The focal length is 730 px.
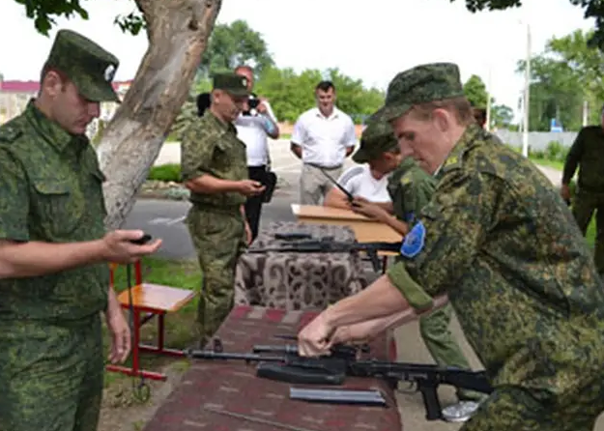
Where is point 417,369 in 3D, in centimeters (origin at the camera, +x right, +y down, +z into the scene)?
(40, 53, 253)

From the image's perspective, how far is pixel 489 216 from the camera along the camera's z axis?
192cm

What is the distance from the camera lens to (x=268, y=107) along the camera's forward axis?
752 cm

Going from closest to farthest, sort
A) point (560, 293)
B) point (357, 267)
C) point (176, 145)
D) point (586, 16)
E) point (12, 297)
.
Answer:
point (560, 293) < point (12, 297) < point (357, 267) < point (586, 16) < point (176, 145)

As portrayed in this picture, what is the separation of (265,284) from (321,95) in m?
3.74

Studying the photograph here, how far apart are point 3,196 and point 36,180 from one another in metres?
0.13

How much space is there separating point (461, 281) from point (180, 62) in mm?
3437

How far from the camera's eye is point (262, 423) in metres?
2.44

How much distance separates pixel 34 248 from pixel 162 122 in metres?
2.86

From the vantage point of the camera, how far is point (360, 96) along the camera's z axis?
74219 mm

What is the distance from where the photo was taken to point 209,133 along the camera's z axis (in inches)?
182

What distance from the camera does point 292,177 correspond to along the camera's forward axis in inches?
881

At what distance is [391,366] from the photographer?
8.41ft

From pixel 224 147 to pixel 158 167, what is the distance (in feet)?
49.0

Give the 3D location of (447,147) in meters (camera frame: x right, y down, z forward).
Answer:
(0.42, -0.20, 2.08)

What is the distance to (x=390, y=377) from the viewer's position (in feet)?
8.49

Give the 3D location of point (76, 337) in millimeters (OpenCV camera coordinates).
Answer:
(-751, 407, 2436)

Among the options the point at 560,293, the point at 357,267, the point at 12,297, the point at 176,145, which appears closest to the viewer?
the point at 560,293

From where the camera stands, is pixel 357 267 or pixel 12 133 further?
pixel 357 267

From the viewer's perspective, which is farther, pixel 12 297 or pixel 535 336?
pixel 12 297

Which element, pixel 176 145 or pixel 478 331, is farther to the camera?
pixel 176 145

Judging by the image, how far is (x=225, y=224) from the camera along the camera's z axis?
15.7ft

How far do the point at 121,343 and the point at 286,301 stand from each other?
1672mm
